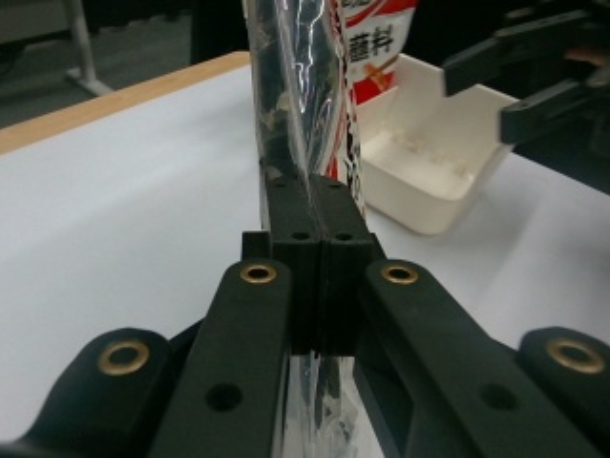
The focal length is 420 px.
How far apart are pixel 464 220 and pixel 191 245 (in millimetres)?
257

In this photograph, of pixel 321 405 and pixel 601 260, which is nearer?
pixel 321 405

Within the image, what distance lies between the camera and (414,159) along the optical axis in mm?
464

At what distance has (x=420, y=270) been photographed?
0.264 feet

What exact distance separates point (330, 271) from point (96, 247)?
0.914ft

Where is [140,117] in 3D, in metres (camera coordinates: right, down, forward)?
(-0.184, -0.125, 0.449)

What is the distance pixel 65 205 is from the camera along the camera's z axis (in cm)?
33.5

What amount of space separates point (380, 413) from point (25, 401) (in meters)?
0.23

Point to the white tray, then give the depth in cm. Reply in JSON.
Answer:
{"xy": [433, 159], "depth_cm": 46.4}

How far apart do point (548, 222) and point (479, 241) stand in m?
0.09

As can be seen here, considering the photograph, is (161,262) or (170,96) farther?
(170,96)

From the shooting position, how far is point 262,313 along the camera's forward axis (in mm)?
65

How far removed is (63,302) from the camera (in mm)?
270

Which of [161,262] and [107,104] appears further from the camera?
[107,104]

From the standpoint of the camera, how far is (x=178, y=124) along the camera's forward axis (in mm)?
451

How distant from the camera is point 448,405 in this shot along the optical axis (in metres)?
0.05

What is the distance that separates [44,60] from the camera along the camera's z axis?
6.124 feet

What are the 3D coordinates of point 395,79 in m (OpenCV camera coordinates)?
(0.097, -0.162, 0.455)
